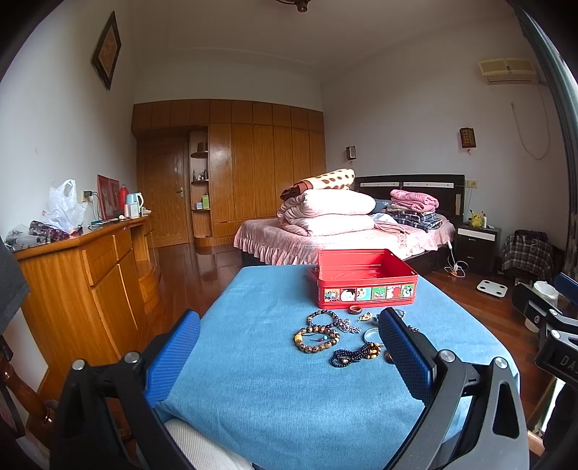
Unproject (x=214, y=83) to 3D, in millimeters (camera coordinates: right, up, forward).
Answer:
(-1295, 2813, 2918)

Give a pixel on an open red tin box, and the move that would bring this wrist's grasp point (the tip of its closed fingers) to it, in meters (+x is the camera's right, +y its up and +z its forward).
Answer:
[361,280], offset (0.147, -0.035, 0.301)

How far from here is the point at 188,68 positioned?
262.9 cm

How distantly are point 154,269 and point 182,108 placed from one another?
2.804 meters

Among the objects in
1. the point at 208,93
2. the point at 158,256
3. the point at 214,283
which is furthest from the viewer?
the point at 208,93

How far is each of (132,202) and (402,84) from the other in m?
3.705

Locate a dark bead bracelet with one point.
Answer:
[323,317]

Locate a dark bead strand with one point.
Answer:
[356, 354]

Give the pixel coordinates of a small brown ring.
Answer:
(354, 308)

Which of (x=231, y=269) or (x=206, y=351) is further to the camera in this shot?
(x=231, y=269)

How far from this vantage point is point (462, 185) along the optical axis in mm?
1906

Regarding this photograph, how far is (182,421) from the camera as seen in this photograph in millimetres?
200

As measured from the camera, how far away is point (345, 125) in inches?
138.36

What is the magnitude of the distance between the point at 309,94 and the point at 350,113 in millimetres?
1070

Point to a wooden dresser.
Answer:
(90, 260)

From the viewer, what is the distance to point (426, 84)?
193.9cm

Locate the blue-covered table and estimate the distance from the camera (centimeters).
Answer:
[270,379], 26.5 centimeters

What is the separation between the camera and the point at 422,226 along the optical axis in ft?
5.662

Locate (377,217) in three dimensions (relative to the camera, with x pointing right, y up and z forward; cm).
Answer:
(79.8, 26.3, 188.9)

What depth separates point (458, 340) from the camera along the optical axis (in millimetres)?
279

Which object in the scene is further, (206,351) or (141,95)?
(141,95)

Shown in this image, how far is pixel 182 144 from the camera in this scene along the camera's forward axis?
3373 millimetres

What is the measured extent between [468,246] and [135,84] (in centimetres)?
510.8
